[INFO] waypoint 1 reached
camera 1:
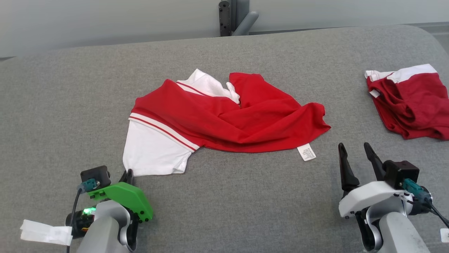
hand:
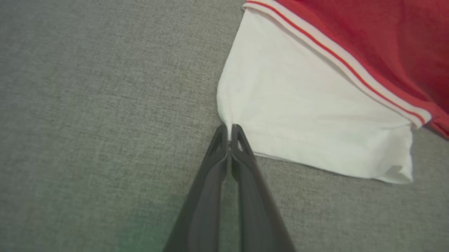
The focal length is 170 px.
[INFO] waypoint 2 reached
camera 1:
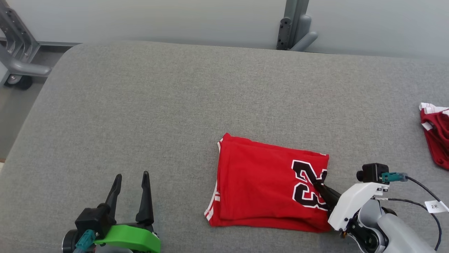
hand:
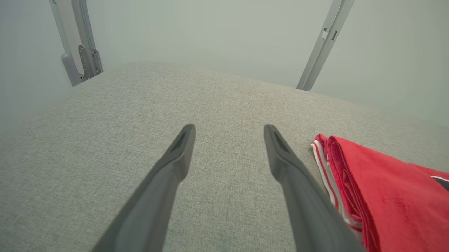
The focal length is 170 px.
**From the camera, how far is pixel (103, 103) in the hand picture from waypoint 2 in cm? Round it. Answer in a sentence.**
Along the camera's viewing axis, pixel (103, 103) in the hand picture from waypoint 2 is 26 centimeters out.

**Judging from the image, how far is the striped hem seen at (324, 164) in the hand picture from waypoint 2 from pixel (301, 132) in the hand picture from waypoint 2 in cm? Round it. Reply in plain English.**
Straight-line distance, the striped hem seen at (324, 164) in the hand picture from waypoint 2 to pixel (301, 132) in the hand picture from waypoint 2: 6 centimeters.

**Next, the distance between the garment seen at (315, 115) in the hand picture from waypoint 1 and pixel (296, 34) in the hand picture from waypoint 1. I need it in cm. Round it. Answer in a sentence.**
The distance from the garment seen at (315, 115) in the hand picture from waypoint 1 to pixel (296, 34) in the hand picture from waypoint 1 is 7 centimeters.

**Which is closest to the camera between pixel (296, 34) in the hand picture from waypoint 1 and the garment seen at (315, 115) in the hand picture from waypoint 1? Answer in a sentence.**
Between the garment seen at (315, 115) in the hand picture from waypoint 1 and pixel (296, 34) in the hand picture from waypoint 1, the nearer to the camera turns out to be the garment seen at (315, 115) in the hand picture from waypoint 1.

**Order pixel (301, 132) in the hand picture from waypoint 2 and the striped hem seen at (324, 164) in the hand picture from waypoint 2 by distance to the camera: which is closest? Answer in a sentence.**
Between pixel (301, 132) in the hand picture from waypoint 2 and the striped hem seen at (324, 164) in the hand picture from waypoint 2, the one that comes first in depth is the striped hem seen at (324, 164) in the hand picture from waypoint 2.

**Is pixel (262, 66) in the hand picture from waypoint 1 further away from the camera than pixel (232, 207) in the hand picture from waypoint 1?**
yep

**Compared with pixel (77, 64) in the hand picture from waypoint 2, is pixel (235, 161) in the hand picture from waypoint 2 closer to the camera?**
yep

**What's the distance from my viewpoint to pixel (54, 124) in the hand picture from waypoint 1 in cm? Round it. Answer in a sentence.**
Pixel (54, 124) in the hand picture from waypoint 1 sits 8 centimeters from the camera.

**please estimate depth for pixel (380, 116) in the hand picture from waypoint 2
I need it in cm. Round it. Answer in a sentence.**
From the lens, pixel (380, 116) in the hand picture from waypoint 2 is about 38 centimeters away.

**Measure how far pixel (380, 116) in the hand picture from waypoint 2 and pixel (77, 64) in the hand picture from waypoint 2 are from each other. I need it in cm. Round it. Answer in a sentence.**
In the real scene, pixel (380, 116) in the hand picture from waypoint 2 and pixel (77, 64) in the hand picture from waypoint 2 are separated by 107 centimeters, point to point.

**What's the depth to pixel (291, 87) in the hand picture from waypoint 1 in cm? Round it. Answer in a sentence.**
In camera coordinates, pixel (291, 87) in the hand picture from waypoint 1 has a depth of 12 centimeters.

